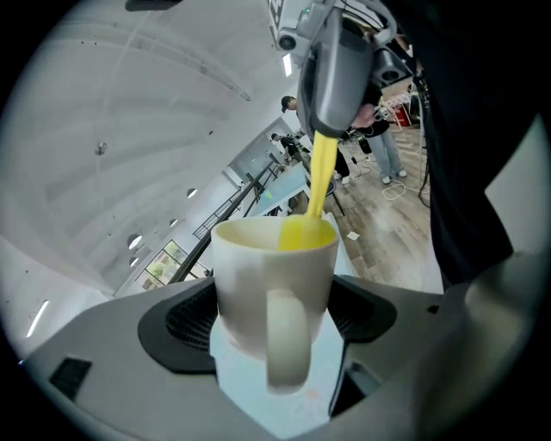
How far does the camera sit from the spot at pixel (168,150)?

3.24m

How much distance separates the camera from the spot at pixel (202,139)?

4.43m

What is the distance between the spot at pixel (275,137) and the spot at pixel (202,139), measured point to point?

3.25m

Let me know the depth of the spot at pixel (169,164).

3.86m

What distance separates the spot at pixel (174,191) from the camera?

5.44m

